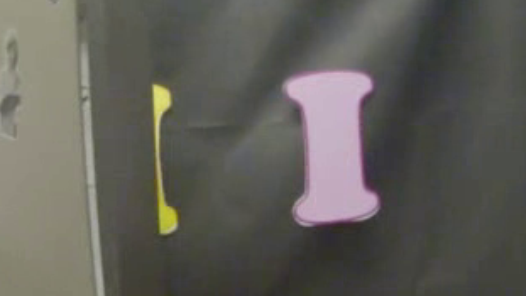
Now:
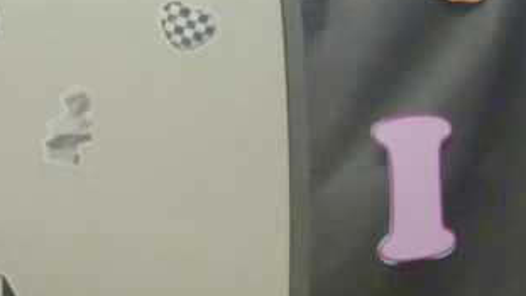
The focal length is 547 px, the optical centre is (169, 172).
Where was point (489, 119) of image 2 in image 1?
[420, 75]
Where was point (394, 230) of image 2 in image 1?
[310, 191]
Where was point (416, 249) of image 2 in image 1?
[335, 211]
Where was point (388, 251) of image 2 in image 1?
[303, 212]
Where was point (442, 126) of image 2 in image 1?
[362, 82]
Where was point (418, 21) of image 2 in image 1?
out of view
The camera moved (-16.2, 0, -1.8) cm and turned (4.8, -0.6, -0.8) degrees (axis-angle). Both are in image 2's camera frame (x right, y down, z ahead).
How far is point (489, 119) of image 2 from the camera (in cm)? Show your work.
Same point in image 1: (420, 75)
Lens distortion: too large to triangulate
Depth ≈ 93.5 cm
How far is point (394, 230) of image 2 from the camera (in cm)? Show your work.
Same point in image 1: (310, 191)
Lens distortion: too large to triangulate
Depth ≈ 97.6 cm
